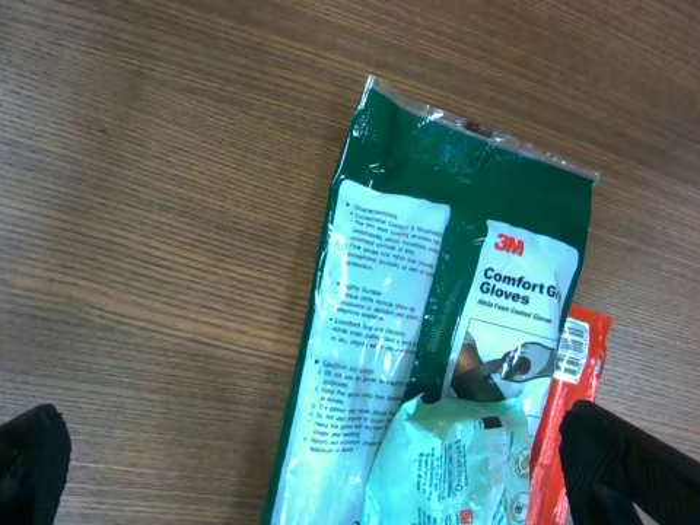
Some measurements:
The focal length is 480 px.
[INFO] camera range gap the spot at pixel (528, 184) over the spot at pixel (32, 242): 5.4 cm
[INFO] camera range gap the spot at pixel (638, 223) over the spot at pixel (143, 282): 8.3 cm
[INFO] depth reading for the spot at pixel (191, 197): 19.2 cm
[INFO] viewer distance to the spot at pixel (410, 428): 17.9 cm
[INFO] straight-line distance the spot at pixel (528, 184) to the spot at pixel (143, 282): 17.7 cm
